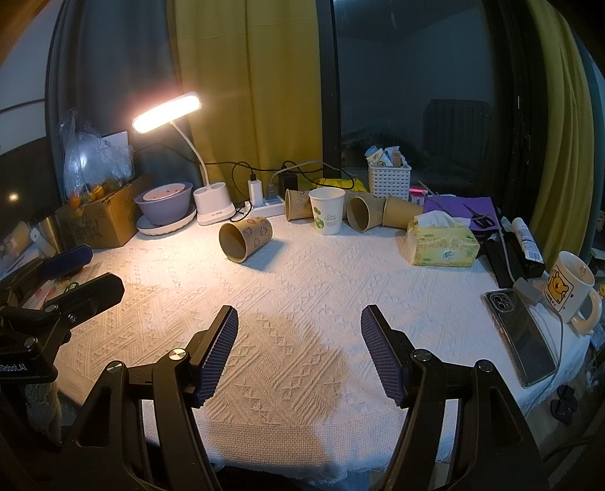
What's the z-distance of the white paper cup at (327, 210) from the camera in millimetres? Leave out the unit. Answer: 434
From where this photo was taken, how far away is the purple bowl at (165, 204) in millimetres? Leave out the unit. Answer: 478
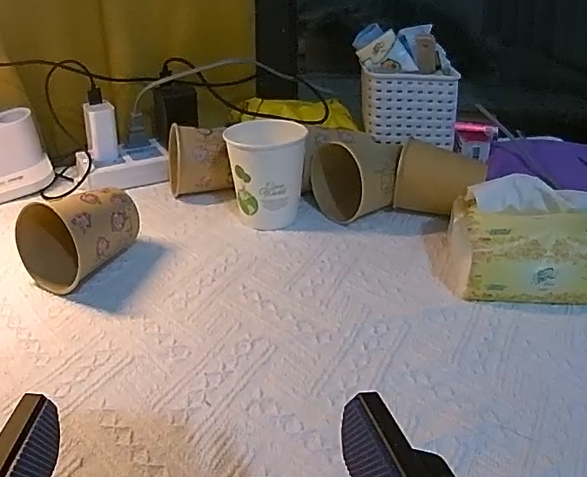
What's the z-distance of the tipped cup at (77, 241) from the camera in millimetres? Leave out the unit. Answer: 350
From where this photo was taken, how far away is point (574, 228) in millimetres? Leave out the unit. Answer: 359
